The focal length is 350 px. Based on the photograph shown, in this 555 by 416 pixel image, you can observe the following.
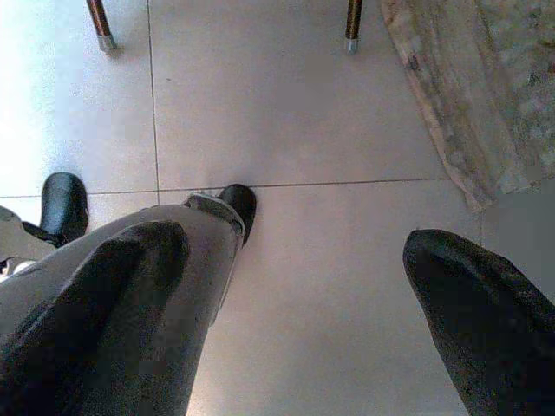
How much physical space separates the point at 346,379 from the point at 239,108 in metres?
0.528

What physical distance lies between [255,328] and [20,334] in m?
0.614

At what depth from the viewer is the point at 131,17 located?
0.582 meters

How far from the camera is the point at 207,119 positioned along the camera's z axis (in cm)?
60.2

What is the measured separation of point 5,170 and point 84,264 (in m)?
0.680

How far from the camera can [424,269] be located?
0.090 metres

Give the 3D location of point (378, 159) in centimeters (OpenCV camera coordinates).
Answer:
(17.8, -7.8, 62.1)

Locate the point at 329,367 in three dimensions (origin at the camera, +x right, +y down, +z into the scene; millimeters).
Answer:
(97, 302, 649)

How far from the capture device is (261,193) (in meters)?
0.619

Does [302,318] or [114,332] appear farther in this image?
[302,318]

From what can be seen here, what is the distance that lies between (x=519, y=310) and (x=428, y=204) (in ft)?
2.017

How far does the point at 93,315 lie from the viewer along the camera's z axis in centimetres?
6.3

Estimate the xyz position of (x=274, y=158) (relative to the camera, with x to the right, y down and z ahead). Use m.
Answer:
(-0.006, -0.080, 0.613)

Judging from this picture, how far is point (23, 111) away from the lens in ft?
1.937

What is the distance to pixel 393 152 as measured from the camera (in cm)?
62.2

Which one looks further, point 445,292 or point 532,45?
point 532,45

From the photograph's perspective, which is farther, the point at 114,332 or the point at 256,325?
the point at 256,325

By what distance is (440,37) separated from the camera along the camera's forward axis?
609mm

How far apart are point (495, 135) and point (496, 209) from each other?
0.133 metres

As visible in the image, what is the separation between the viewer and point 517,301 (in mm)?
63

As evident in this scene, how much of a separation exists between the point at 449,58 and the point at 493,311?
2.184ft
